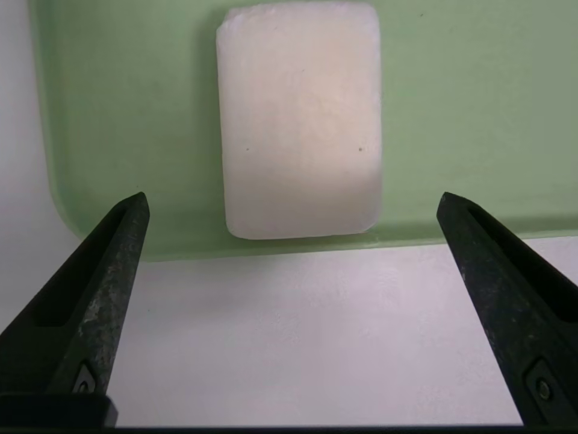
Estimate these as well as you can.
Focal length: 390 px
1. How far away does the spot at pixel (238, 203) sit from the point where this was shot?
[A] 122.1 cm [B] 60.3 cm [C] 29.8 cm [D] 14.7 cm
D
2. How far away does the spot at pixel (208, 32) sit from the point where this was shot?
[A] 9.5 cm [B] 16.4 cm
B
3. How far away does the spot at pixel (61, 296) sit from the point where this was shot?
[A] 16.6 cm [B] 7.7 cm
B
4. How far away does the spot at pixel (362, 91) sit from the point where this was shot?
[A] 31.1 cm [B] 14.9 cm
B
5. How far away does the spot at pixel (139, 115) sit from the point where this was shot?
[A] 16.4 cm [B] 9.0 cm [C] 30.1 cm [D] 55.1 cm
A
